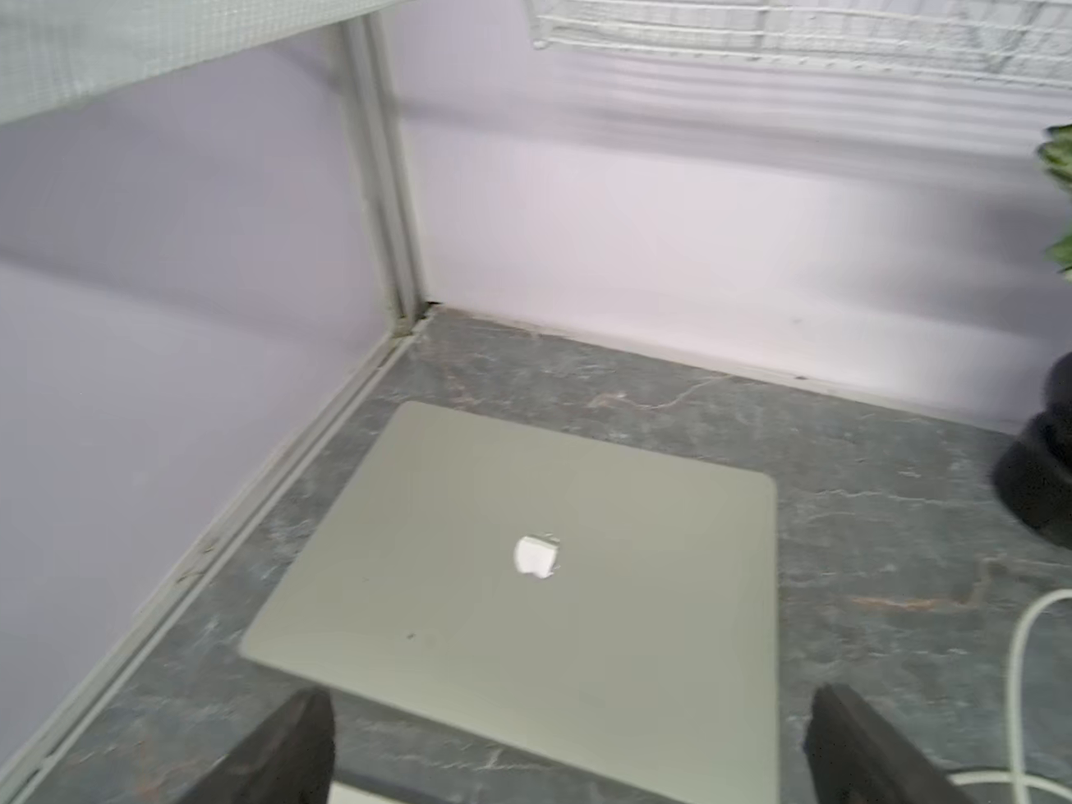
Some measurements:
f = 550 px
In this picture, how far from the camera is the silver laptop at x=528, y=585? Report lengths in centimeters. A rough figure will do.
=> It's roughly 35 cm from the lens.
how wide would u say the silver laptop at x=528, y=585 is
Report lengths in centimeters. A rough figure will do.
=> Roughly 21 cm.
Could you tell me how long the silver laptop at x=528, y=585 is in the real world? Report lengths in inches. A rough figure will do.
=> 12 in, roughly.
